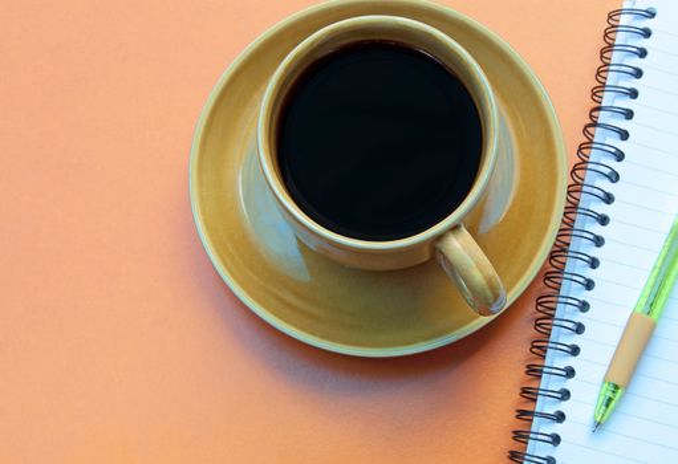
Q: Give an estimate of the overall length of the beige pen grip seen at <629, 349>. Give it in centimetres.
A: 3.0 centimeters
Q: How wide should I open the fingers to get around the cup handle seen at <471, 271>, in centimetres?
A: 1.4 centimeters
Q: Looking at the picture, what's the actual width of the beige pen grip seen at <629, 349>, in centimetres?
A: 1.0 centimeters
